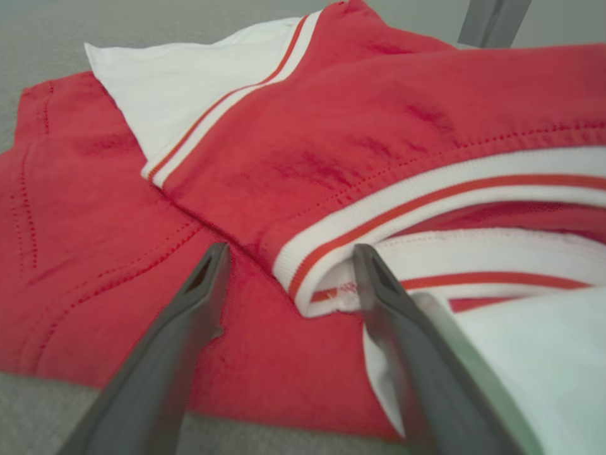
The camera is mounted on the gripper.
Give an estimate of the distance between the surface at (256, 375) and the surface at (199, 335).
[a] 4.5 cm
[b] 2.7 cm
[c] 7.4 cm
b
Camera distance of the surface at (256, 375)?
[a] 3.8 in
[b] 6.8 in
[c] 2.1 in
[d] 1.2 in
a
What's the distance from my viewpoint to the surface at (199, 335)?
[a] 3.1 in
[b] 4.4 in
a
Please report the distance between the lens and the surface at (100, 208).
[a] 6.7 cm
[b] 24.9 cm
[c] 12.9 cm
c
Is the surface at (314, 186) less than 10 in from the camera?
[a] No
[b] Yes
b
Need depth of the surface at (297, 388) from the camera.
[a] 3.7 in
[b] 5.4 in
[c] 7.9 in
a
